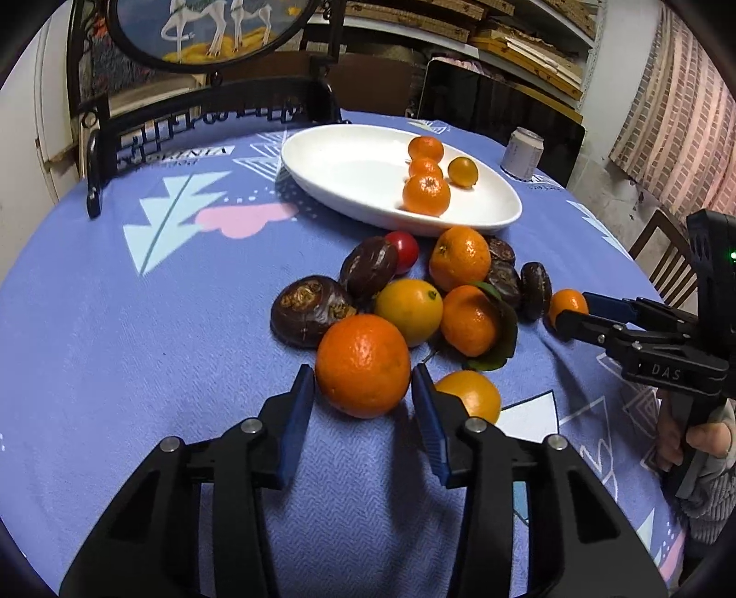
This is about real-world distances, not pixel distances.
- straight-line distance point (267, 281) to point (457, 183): 250 mm.
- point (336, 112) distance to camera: 375 mm.
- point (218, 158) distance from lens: 290 mm.
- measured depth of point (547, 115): 912 mm.
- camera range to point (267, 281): 173 mm.
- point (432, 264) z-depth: 183 mm.
